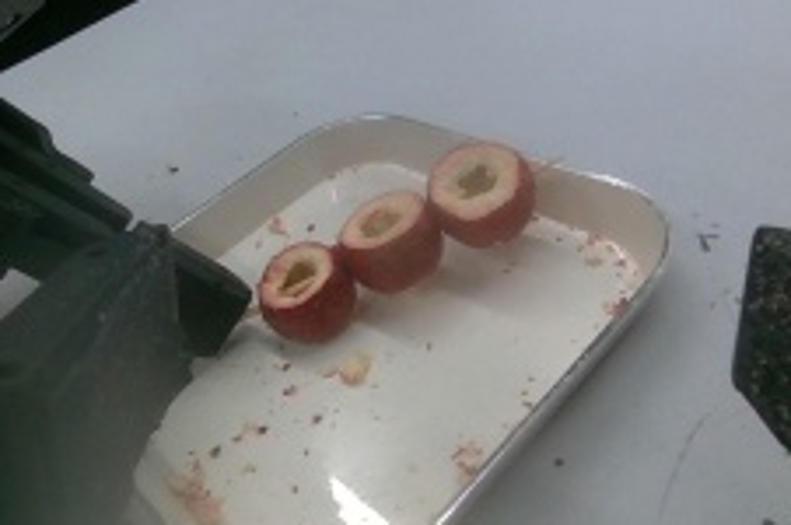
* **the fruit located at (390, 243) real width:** 3 centimetres
